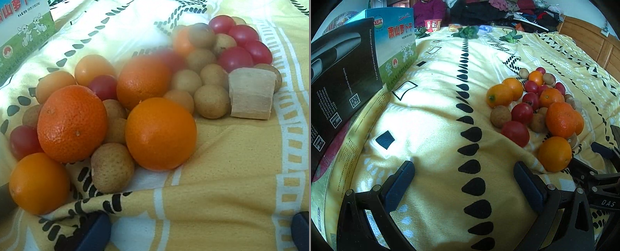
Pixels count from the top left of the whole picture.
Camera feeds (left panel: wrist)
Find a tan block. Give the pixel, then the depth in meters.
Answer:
(251,93), 0.113 meters

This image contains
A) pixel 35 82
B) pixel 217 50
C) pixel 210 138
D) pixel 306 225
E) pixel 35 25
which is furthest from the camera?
pixel 35 25

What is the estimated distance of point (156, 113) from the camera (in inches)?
3.97

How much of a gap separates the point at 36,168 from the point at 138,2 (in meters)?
0.332

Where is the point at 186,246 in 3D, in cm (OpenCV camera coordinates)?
(1.1, 4.9, 7.7)

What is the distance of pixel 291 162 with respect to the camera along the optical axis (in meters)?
0.092

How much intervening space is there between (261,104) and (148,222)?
0.089 metres

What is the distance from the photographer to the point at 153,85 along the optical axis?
13.0 centimetres

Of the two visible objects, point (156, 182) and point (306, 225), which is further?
point (156, 182)

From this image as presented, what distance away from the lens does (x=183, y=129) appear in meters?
0.099

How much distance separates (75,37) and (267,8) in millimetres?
285

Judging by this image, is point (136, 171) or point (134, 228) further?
point (136, 171)

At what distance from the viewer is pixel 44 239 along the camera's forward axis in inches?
3.43

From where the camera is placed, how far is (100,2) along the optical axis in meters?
0.364

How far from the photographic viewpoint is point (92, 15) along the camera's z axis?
32.0 cm

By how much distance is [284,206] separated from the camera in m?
0.078

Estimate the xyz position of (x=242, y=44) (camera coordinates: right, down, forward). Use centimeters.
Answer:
(7.2, -7.2, 16.5)

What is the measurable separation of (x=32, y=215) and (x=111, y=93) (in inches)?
3.82
